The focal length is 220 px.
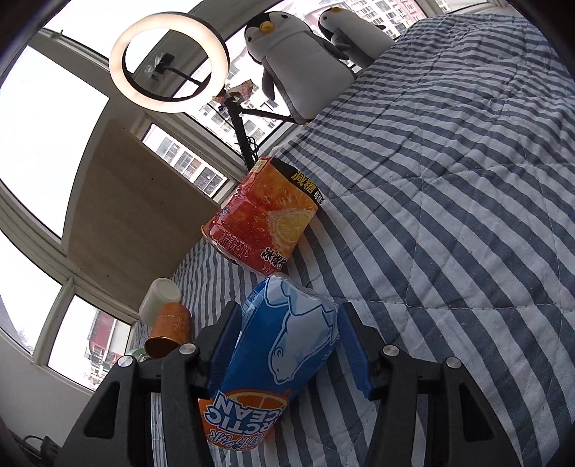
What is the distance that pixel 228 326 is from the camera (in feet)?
0.303

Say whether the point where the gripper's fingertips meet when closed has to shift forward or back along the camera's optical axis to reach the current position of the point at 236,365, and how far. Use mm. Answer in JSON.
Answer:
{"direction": "back", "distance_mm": 26}

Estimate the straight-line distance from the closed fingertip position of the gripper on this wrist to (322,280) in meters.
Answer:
0.057

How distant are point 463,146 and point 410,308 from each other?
143mm

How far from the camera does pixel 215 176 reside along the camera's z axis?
0.571m

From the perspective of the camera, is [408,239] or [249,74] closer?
[408,239]

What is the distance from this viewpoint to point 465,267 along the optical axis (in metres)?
0.098

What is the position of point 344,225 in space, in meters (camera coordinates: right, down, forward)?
(0.050, -0.021, 0.192)

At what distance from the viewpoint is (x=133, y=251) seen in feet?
1.743

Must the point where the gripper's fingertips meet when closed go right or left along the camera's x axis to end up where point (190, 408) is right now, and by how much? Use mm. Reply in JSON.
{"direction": "left", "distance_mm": 29}

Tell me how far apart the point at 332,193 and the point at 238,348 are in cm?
18.2

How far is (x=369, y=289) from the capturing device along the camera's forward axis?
14.1 centimetres

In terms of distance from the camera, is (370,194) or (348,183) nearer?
(370,194)

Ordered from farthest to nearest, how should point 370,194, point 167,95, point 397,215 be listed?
point 167,95
point 370,194
point 397,215

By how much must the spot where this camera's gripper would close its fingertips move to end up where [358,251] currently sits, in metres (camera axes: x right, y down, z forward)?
(0.053, -0.035, 0.036)

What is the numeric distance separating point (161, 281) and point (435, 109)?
0.525 m

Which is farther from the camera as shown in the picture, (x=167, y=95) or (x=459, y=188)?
(x=167, y=95)

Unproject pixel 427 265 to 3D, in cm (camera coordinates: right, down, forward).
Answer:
(8.7, 1.0, 11.8)

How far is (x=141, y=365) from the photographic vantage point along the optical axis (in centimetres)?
6.4

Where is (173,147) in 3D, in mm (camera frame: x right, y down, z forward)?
(-310, -276, 497)

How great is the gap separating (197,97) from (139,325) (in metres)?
0.720

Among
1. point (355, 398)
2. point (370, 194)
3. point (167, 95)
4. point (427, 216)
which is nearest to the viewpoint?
point (355, 398)

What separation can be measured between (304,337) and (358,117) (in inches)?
12.12

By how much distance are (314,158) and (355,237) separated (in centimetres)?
17.6

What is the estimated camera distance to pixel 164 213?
48.7 cm

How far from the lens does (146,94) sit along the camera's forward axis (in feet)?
1.035

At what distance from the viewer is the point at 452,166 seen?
0.428ft
